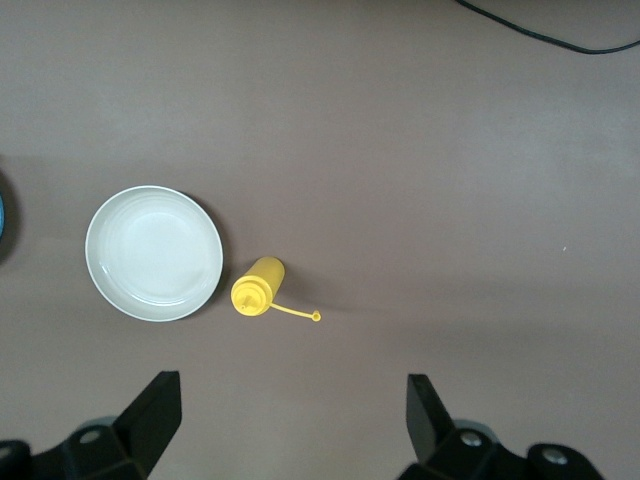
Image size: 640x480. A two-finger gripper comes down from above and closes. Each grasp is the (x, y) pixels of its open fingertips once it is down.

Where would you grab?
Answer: [[259, 259], [259, 321]]

